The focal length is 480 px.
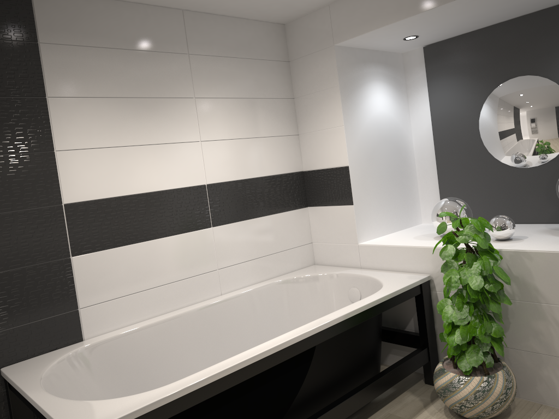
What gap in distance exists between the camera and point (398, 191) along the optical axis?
3.77 m

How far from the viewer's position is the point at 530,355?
2.63m

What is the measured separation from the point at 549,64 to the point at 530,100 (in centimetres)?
25

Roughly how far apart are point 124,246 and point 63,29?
4.00 ft

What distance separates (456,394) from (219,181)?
185 centimetres

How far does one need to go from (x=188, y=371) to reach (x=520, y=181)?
252 cm

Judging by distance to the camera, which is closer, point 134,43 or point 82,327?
point 82,327

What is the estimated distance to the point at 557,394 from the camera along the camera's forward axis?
2553mm

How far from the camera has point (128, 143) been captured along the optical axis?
9.13 ft

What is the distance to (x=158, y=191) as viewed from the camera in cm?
289

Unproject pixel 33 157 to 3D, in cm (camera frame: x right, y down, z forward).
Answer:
(-124, -18, 244)

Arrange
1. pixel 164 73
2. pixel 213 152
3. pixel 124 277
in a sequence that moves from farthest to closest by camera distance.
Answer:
pixel 213 152 → pixel 164 73 → pixel 124 277

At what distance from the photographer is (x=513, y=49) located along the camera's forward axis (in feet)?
10.7

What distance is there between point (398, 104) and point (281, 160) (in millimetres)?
1068

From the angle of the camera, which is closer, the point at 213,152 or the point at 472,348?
the point at 472,348

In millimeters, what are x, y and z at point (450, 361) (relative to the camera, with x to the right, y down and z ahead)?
(957, 939, 2706)

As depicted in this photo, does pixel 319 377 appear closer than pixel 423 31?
Yes

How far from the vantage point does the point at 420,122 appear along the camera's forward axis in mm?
3876

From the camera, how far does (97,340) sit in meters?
2.54

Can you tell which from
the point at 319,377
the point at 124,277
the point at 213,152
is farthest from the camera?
the point at 213,152

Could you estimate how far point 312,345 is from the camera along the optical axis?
7.57 ft

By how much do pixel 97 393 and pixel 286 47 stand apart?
263 cm

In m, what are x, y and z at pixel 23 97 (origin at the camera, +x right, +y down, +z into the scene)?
(-1.28, -0.48, 2.43)
